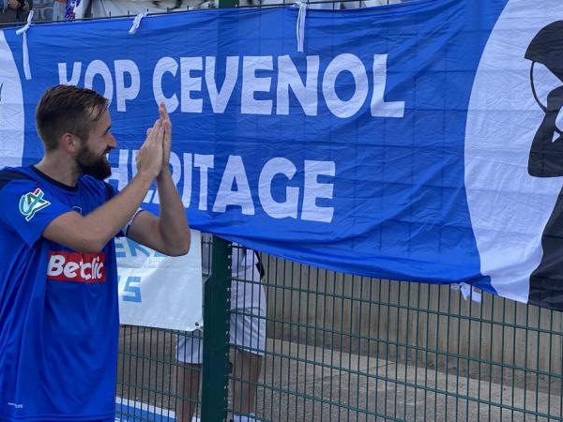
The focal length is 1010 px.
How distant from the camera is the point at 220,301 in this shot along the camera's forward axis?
17.0ft

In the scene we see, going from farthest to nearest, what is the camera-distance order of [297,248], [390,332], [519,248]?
[390,332] → [297,248] → [519,248]

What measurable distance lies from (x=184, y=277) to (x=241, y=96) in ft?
3.34

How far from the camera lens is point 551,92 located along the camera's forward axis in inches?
153

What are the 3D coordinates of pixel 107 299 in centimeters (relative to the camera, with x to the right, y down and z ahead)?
(-65, 33, 375)

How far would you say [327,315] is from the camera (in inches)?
222

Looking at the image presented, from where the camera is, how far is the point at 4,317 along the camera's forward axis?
12.0ft

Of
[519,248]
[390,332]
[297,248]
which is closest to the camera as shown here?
[519,248]

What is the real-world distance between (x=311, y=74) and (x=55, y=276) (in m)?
1.68

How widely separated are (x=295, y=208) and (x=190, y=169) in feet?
2.44

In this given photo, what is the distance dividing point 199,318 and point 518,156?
1.98m

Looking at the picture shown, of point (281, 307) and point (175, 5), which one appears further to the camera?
point (175, 5)

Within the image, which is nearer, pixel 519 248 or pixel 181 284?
pixel 519 248

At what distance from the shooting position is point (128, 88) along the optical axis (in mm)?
5557

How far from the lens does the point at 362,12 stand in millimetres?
4542

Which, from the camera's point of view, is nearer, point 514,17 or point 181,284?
point 514,17

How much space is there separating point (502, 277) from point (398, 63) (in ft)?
3.42

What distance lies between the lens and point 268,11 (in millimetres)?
4922

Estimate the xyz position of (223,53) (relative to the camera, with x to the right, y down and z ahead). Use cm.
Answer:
(-29, -79, 507)

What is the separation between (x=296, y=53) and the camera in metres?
4.75

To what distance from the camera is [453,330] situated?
7.00 metres

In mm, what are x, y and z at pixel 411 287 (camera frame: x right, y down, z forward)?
(744, 438, 5778)

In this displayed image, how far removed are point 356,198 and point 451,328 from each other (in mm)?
2801
